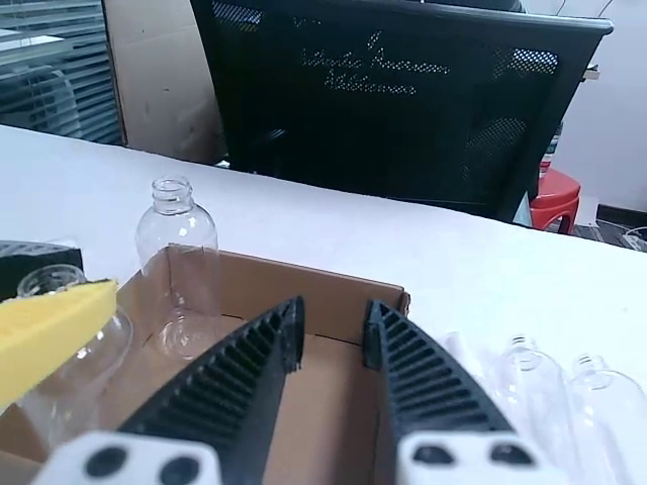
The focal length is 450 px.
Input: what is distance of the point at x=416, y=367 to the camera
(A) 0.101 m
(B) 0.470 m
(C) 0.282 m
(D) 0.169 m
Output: (A) 0.101 m
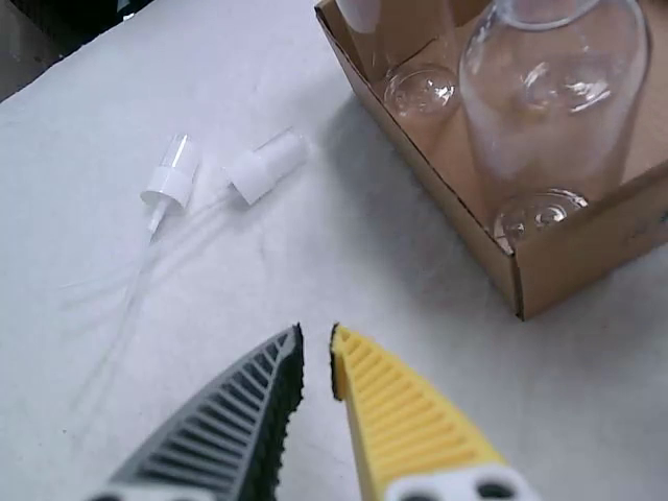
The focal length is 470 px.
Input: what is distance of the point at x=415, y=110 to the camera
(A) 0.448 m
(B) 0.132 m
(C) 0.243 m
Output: (C) 0.243 m
